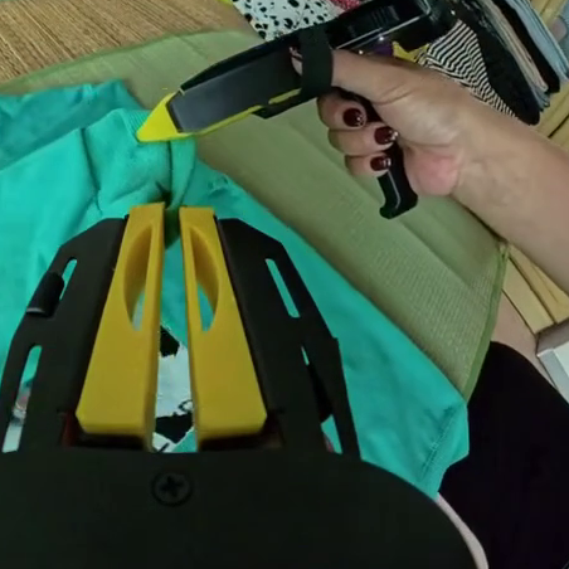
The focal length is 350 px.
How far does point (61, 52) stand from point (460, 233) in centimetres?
80.3

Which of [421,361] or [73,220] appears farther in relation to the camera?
[421,361]

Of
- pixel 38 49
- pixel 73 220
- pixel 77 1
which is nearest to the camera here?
pixel 73 220

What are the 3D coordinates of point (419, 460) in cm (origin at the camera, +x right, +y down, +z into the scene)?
(16.4, 20.1, 38.6)

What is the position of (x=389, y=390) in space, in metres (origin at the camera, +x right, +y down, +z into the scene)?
(0.125, 0.123, 0.411)

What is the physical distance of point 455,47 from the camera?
702 mm

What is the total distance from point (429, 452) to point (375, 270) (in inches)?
9.60

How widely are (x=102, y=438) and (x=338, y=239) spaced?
454 millimetres

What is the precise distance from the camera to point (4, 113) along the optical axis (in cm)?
32.3

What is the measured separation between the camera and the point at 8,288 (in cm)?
26.7

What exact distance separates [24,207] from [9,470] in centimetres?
36.7

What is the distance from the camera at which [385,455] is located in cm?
37.4

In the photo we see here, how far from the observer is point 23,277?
0.914 ft

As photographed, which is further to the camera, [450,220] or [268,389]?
[450,220]

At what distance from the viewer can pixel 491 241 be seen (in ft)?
2.327

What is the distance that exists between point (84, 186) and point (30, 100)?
185mm

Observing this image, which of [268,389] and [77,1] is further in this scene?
[77,1]

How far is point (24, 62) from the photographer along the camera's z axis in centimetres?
38.6

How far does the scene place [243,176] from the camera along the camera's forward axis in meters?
0.474

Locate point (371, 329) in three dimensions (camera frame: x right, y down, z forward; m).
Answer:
(0.107, 0.055, 0.437)

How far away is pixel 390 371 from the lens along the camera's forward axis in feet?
1.389

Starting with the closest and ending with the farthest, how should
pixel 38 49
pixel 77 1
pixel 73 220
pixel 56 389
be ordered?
1. pixel 56 389
2. pixel 73 220
3. pixel 38 49
4. pixel 77 1
